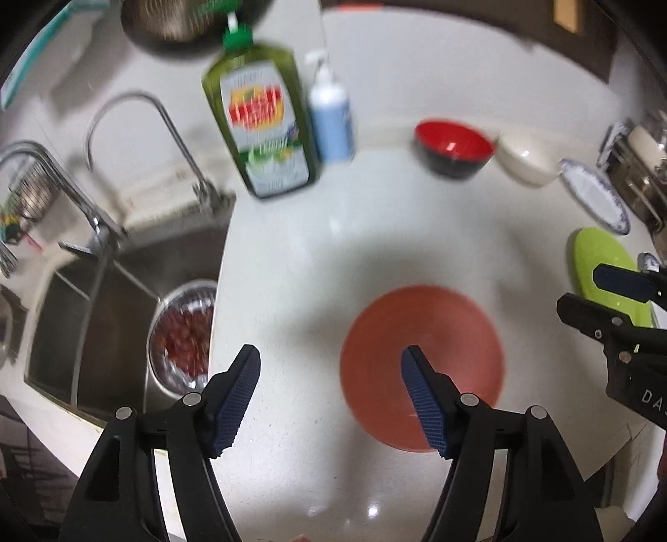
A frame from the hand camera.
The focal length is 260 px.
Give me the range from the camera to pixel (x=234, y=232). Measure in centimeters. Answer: Roughly 33.2 cm.
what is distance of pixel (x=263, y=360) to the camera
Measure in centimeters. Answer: Around 24.0 cm.
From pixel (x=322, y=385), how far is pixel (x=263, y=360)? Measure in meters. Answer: About 0.064 m, straight-line.
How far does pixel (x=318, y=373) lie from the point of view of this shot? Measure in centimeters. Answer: The camera is 22.7 cm from pixel (x=318, y=373).
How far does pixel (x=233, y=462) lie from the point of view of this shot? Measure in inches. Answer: Maybe 7.4 in.
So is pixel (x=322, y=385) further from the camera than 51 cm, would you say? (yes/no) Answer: no
